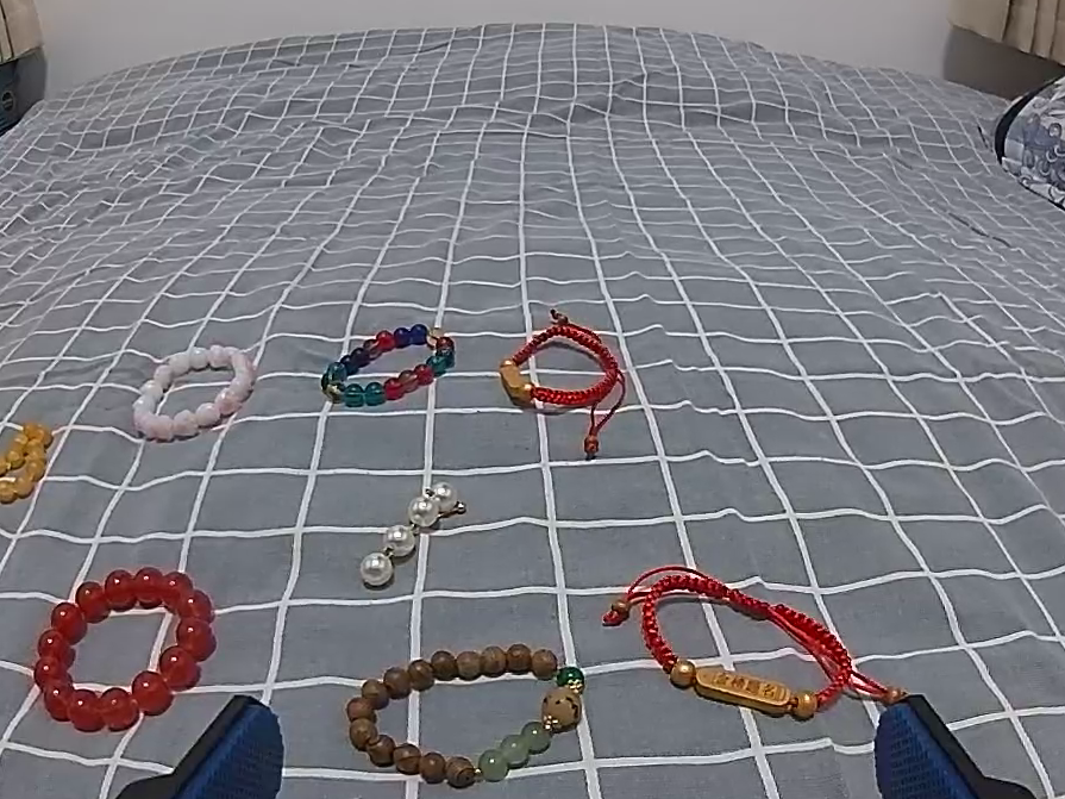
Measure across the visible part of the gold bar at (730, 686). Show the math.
True span ≈ 3.0 cm
Opposite edges: (695, 678), (791, 702)
Span in pixels = sqrt((791 - 695)^2 + (702 - 678)^2) = 99 px
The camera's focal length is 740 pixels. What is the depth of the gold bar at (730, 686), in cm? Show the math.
Depth = focal length * true span / span in pixels = 740 * 3.0 / 99 = 22.4 cm
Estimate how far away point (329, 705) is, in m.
0.209
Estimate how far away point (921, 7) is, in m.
1.018
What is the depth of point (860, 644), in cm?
24.3
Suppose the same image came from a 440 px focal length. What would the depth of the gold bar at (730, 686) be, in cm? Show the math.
Depth = focal length * true span / span in pixels = 440 * 3.0 / 99 = 13.3 cm
